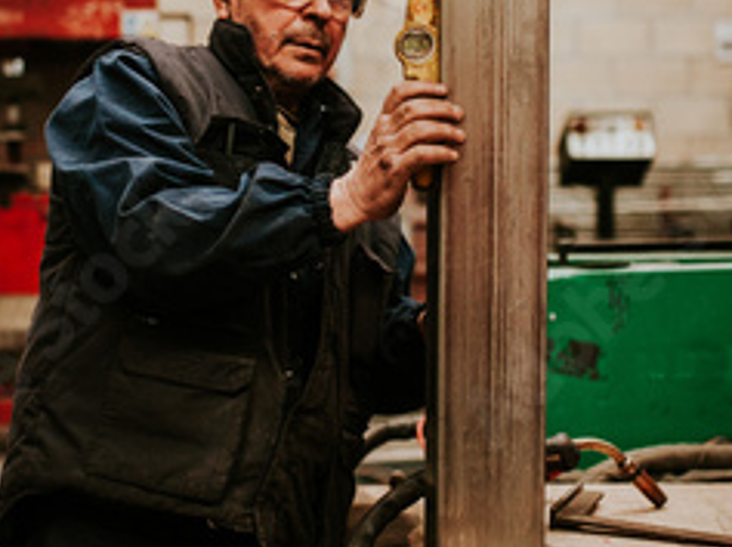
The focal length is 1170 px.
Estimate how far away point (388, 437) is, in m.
1.691
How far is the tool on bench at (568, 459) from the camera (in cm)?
141.2
